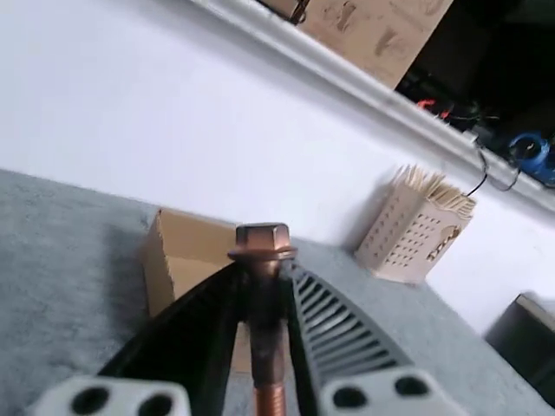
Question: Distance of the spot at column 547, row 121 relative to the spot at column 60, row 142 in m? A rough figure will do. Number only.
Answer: 0.95

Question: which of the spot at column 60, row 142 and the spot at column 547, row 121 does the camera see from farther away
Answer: spot at column 547, row 121

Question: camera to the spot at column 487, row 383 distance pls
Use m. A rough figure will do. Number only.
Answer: 0.52

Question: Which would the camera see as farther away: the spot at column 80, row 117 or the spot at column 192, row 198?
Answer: spot at column 192, row 198

